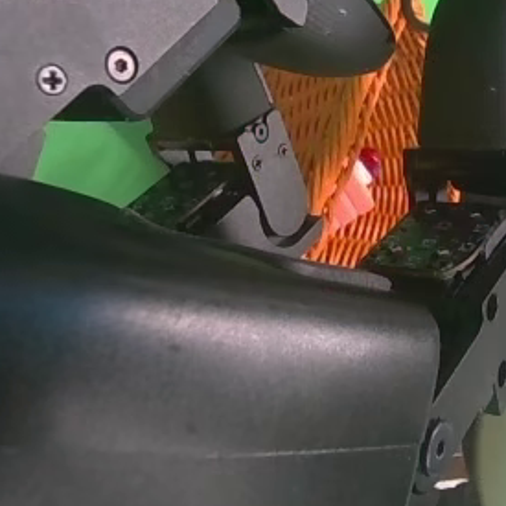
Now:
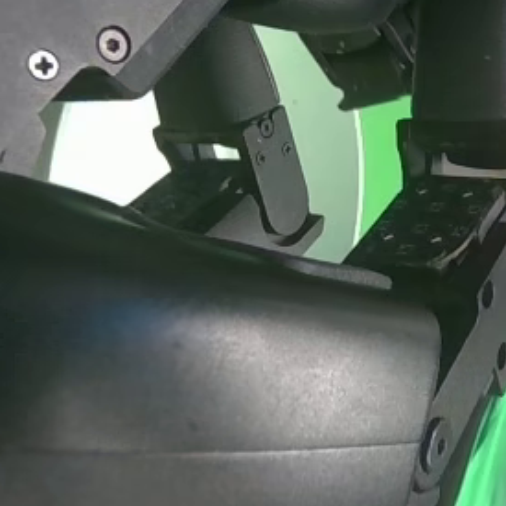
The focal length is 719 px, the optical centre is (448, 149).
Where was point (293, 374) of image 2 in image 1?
moved
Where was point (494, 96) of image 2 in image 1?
moved
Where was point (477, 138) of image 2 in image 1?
moved
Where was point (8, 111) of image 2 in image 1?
on the gripper
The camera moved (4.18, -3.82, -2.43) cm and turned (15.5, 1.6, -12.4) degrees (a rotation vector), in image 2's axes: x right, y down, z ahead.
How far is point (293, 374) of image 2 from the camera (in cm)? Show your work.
Same point in image 1: it moved, so can't triangulate
Depth by eye ≈ 8.2 cm
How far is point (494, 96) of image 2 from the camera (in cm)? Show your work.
Same point in image 1: it moved, so can't triangulate
Depth by eye ≈ 14.1 cm
